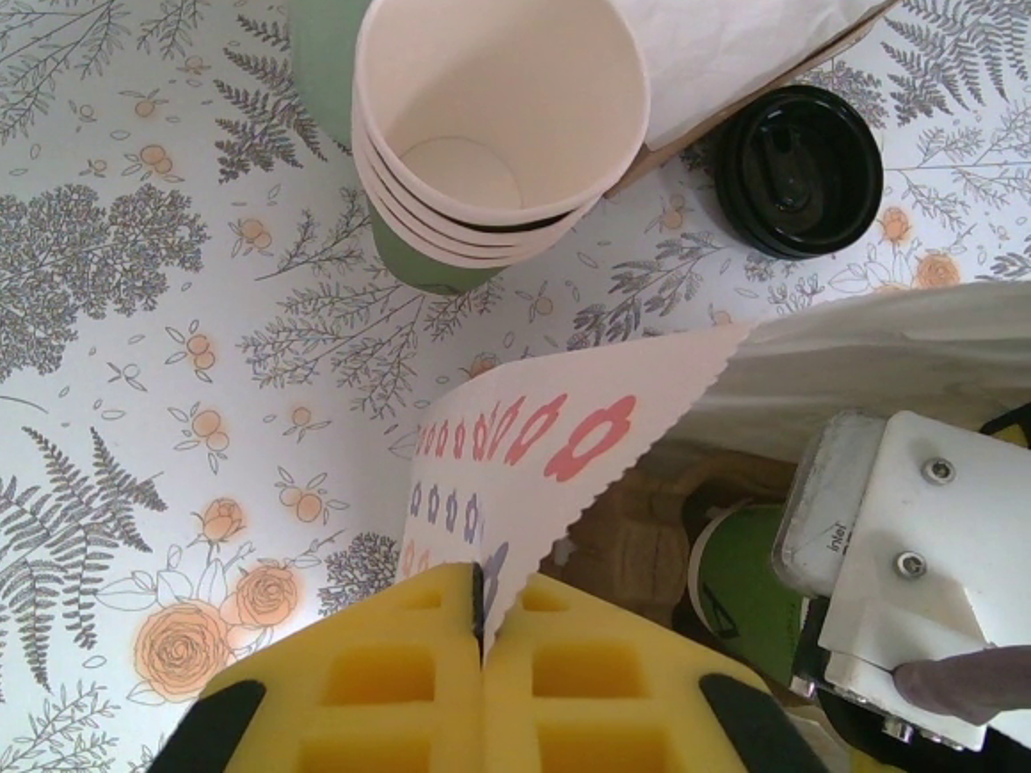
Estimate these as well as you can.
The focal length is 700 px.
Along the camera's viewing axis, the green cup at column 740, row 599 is 26 cm out.
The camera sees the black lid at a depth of 38 cm.
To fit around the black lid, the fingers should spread 9 cm.
